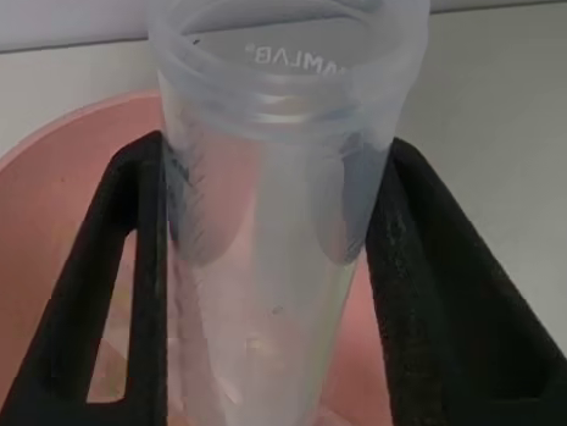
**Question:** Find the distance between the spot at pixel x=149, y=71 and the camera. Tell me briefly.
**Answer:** Relative to the camera, the spot at pixel x=149, y=71 sits at a depth of 32 cm.

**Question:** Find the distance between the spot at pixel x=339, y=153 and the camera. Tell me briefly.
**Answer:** Relative to the camera, the spot at pixel x=339, y=153 sits at a depth of 10 cm.

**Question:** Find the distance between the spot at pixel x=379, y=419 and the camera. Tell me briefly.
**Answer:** Relative to the camera, the spot at pixel x=379, y=419 sits at a depth of 24 cm.

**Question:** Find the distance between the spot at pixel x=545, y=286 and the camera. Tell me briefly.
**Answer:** Relative to the camera, the spot at pixel x=545, y=286 sits at a depth of 31 cm.

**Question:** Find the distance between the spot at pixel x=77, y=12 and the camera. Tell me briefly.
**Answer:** Relative to the camera, the spot at pixel x=77, y=12 sits at a depth of 30 cm.

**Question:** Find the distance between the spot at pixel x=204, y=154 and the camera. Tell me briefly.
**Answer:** Relative to the camera, the spot at pixel x=204, y=154 sits at a depth of 10 cm.

